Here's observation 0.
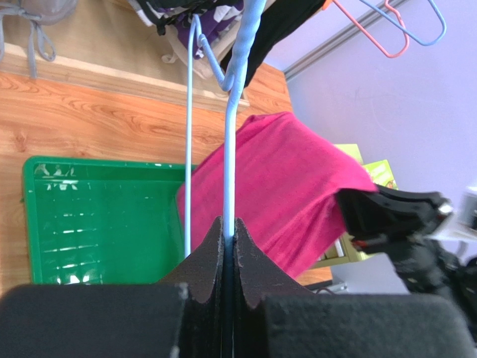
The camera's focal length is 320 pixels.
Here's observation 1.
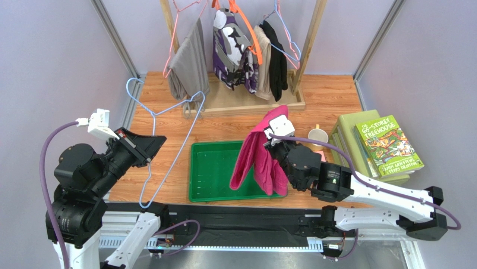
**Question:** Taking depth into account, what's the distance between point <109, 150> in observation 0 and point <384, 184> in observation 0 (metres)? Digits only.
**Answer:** 0.610

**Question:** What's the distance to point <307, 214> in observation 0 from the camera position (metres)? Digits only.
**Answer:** 0.417

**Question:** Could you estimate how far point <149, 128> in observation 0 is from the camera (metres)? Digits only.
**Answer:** 0.655

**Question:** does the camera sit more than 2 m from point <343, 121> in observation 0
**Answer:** no

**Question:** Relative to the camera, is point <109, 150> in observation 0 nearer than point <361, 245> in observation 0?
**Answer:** no

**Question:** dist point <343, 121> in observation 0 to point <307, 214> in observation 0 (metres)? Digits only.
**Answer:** 0.678

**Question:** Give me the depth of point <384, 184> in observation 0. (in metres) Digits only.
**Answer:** 0.766

